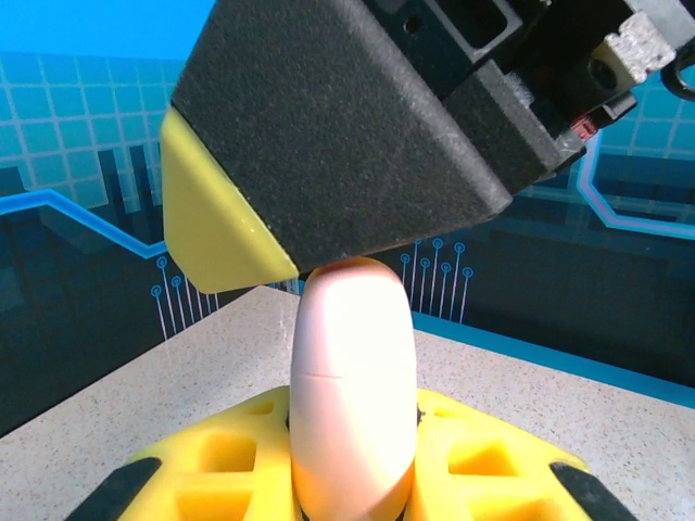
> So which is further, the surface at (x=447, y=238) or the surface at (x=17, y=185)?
surface at (x=447, y=238)
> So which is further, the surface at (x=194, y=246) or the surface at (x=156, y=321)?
surface at (x=156, y=321)
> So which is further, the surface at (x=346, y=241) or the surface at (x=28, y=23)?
surface at (x=28, y=23)
